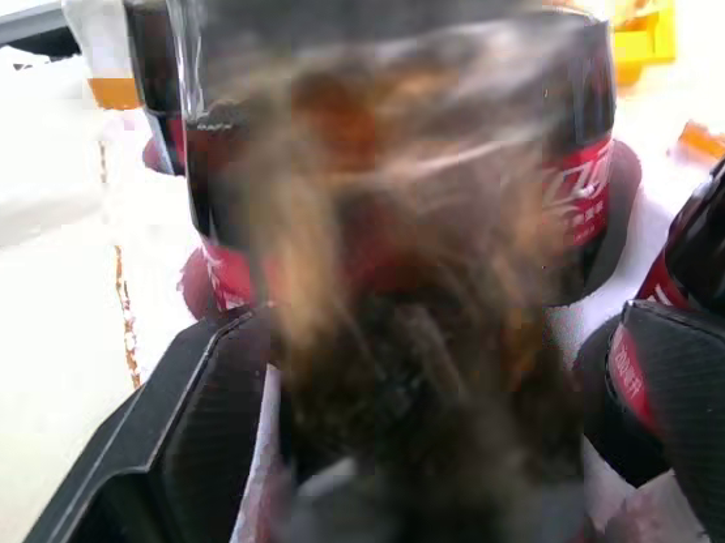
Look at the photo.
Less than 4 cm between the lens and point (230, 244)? No
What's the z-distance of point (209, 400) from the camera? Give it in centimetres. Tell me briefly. Judging by eye, point (209, 400) is 7 cm from the camera.
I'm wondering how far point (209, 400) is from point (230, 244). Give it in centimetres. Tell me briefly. Point (230, 244) and point (209, 400) are 3 cm apart.
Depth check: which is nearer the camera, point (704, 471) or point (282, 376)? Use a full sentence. Between point (704, 471) and point (282, 376), the lens is nearest to point (704, 471).
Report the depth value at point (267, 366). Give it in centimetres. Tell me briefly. Along the camera's viewing axis, point (267, 366) is 9 cm out.
